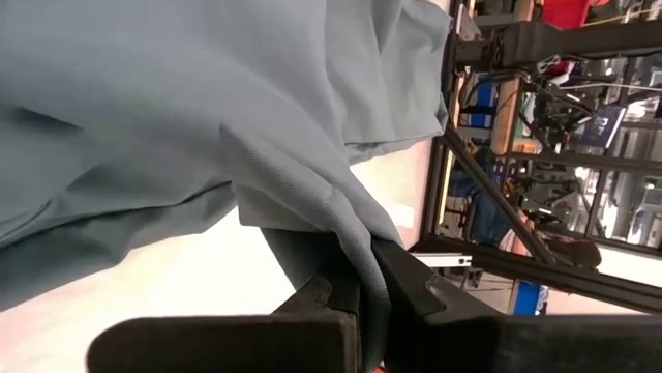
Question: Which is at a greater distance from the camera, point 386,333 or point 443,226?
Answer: point 443,226

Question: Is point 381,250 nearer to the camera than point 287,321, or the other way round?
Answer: point 287,321

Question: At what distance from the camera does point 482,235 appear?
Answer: 247.7 cm

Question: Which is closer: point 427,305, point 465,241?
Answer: point 427,305

